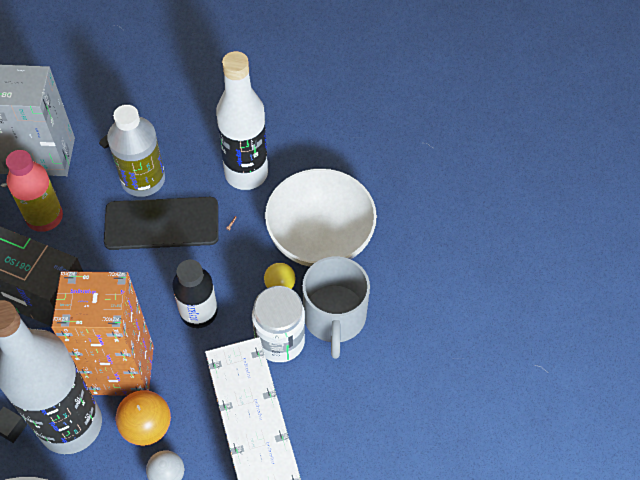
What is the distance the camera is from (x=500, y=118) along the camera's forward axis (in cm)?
136.9

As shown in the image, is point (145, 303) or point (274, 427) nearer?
point (274, 427)

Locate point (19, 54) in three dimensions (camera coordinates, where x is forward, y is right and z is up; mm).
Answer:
(1416, -446, 275)

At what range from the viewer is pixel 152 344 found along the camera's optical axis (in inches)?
46.35

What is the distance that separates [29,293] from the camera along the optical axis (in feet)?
3.681

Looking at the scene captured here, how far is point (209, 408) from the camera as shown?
1.148 metres

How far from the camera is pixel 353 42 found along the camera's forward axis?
1.436 metres

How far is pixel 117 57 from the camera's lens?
4.644 ft

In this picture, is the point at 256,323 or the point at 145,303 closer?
the point at 256,323

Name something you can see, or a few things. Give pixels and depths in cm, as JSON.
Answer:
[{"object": "jar", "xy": [279, 323], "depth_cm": 109.8}]

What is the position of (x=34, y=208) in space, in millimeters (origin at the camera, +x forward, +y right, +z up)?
(1216, -364, 40)

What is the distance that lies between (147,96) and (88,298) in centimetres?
46.7

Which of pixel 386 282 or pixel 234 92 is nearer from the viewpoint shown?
pixel 234 92

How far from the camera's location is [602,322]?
121.1 cm

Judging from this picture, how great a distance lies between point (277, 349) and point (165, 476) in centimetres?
19.5

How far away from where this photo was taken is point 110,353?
104.1cm

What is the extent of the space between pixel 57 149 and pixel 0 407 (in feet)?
1.120

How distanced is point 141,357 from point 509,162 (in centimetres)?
57.7
